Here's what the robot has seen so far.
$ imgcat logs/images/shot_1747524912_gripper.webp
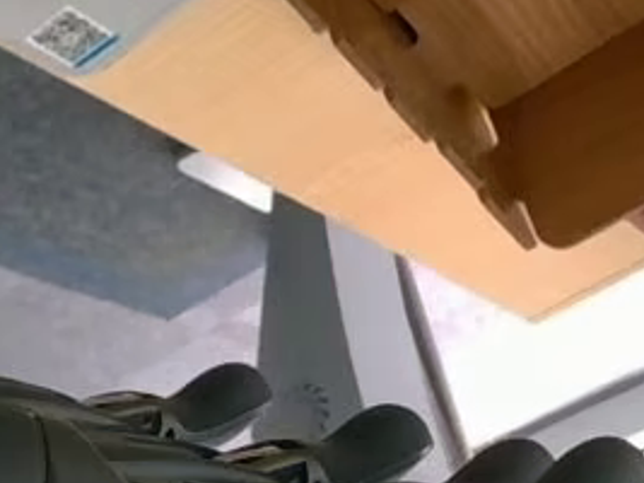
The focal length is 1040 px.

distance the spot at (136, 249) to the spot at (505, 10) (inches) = 64.6
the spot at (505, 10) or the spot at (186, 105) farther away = spot at (186, 105)
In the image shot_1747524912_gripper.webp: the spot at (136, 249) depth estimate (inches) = 75.5
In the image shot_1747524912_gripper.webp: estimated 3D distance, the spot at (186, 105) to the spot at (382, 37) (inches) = 5.4
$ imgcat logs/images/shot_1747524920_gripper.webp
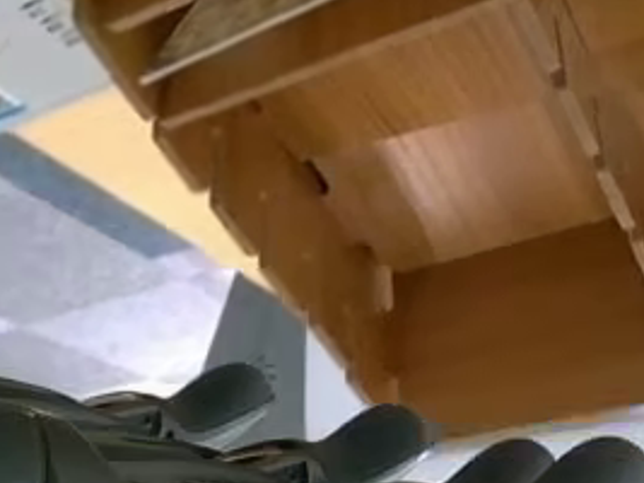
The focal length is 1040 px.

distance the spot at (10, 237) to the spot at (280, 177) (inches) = 72.6
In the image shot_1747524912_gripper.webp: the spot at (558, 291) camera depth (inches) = 28.0
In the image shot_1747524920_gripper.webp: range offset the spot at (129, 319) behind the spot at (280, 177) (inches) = 83.3
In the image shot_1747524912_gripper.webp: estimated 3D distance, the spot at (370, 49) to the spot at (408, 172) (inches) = 9.0
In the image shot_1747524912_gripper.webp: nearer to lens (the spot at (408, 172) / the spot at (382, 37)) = spot at (382, 37)
